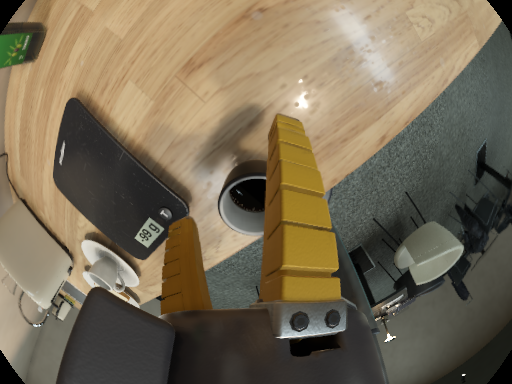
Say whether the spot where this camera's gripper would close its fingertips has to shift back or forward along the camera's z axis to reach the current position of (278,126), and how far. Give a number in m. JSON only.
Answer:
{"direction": "back", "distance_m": 0.055}

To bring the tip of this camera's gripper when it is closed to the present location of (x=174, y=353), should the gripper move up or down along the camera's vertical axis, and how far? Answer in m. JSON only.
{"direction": "down", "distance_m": 0.024}

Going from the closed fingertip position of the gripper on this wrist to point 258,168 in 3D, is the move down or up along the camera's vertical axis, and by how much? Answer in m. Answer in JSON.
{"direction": "up", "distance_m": 0.030}

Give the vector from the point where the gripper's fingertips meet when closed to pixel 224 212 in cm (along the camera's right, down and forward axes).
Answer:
(-2.5, 0.4, 0.4)

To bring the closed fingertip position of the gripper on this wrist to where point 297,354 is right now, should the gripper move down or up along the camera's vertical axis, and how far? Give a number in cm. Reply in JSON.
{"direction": "down", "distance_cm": 3.9}

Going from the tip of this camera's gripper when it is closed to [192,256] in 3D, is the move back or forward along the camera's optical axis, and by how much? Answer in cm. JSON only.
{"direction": "back", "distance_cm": 3.8}

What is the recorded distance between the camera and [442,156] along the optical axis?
1.089 m

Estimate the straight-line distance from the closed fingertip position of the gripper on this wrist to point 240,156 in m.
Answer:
0.062

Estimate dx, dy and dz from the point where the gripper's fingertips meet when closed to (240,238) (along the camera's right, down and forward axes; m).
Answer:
(-0.021, 0.049, 0.096)

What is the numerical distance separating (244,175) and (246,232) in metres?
0.055

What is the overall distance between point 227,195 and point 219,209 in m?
0.022

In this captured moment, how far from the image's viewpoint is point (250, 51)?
124 millimetres

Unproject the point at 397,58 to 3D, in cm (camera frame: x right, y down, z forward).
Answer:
(15.3, -14.5, 11.4)

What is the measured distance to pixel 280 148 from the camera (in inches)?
2.76

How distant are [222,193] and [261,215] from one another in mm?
55

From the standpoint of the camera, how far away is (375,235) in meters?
1.569

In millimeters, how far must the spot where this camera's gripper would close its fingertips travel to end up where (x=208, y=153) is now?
78

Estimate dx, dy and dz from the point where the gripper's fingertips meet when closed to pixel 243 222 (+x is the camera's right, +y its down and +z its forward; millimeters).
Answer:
(-11, 15, 21)

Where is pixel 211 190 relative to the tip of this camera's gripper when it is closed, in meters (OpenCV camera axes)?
(-0.049, -0.015, 0.056)

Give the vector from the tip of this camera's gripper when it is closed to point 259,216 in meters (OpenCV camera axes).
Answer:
(0.003, 0.011, 0.032)
